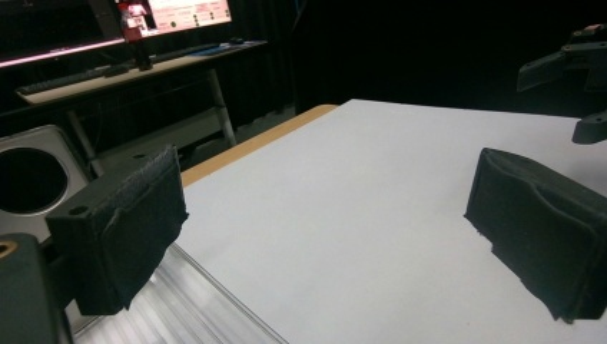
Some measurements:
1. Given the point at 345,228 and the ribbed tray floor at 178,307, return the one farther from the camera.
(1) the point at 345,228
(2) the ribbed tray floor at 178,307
(1)
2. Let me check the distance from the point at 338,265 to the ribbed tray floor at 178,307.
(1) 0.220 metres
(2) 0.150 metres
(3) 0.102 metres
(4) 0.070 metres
(2)
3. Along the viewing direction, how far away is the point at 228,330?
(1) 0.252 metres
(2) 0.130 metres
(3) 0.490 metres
(1)
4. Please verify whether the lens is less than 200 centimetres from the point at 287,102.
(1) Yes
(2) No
(2)
